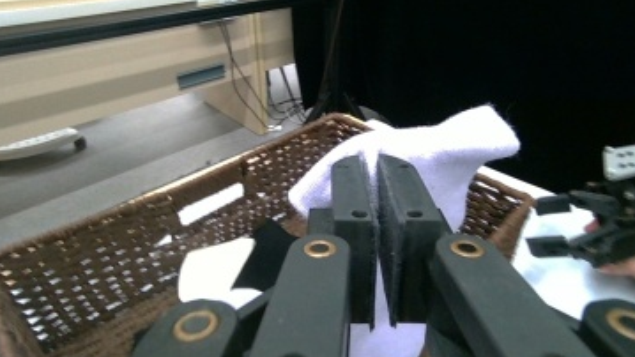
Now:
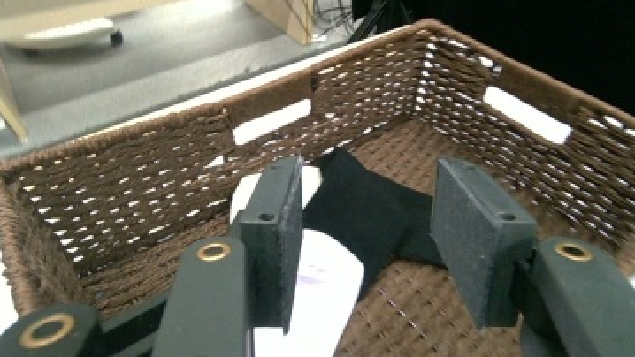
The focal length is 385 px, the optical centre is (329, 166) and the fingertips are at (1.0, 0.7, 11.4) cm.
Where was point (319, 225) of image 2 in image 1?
[251, 284]
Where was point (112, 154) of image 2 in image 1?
[77, 240]
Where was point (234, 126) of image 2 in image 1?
[179, 209]
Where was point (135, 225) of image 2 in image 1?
[95, 301]
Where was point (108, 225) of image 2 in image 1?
[72, 302]
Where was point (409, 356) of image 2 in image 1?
out of view
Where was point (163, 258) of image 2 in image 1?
[119, 329]
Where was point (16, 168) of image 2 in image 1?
out of view
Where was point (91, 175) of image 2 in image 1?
[58, 259]
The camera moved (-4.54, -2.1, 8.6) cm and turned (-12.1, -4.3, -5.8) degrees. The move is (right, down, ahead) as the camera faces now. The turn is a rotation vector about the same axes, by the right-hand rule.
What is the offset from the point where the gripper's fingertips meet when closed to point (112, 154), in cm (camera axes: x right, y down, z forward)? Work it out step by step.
Same point in image 1: (77, 240)
Lens distortion: small
Without the rotation = (77, 240) rotated by (12.1, 4.3, 5.8) degrees = (117, 134)
Parallax in y = 134 - 154 = -20 px
Pixels from centre = 134 - 166 = -32 px
Depth = (focal length · move down - pixels from centre · move ahead) / parallax = (385 · (-2.1) - (-32) · 8.6) / (-20) = (-808.5 - (-275.2)) / (-20) = -533.3 / (-20) = 26.7 cm
Right of the camera = (x - centre x) · depth / focal length = (112 - 329) · 26.7 / 385 = -15.0 cm
Down from the camera = (y - centre y) · depth / focal length = (154 - 166) · 26.7 / 385 = -0.8 cm
Offset = (right, down, depth) - fingertips = (-15.0, -0.8, 26.7) - (1.0, 0.7, 11.4) = (-16.0, -1.5, 15.3) cm
Would the fingertips close on that exact spot? no
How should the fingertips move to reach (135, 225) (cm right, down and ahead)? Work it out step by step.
Same point in image 1: (95, 301)
Lens distortion: small
Without the rotation = (95, 301) rotated by (12.1, 4.3, 5.8) degrees = (134, 191)
Parallax in y = 191 - 225 = -34 px
Pixels from centre = 191 - 166 = 25 px
Depth = (focal length · move down - pixels from centre · move ahead) / parallax = (385 · (-2.1) - 25 · 8.6) / (-34) = (-808.5 - 215) / (-34) = -1023.5 / (-34) = 30.1 cm
Right of the camera = (x - centre x) · depth / focal length = (135 - 329) · 30.1 / 385 = -15.2 cm
Down from the camera = (y - centre y) · depth / focal length = (225 - 166) · 30.1 / 385 = 4.6 cm
Offset = (right, down, depth) - fingertips = (-15.2, 4.6, 30.1) - (1.0, 0.7, 11.4) = (-16.2, 3.9, 18.7) cm
Would the fingertips close on that exact spot? no
